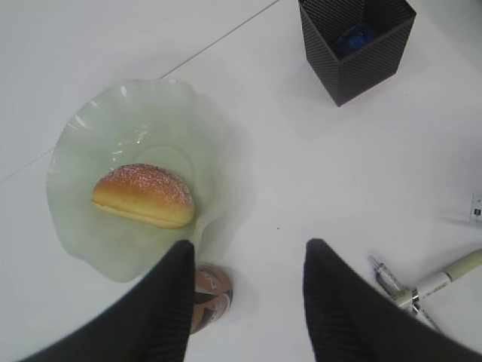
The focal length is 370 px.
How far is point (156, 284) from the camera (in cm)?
8.9
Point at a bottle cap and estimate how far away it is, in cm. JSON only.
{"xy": [210, 295], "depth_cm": 32.7}
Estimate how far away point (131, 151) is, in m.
0.455
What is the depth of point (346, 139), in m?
0.401
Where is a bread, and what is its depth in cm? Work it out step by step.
Pixel: (142, 196)
Edges: (100, 179), (195, 207)
Apparent span = √((195 − 100)² + (207 − 179)²) = 99 px
Real span ≈ 10.5 cm
Distance from the camera = focal length × real span / apparent span = 370 × 10.5 / 99 = 39.2 cm
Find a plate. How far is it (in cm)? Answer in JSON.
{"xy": [204, 136], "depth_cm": 41.9}
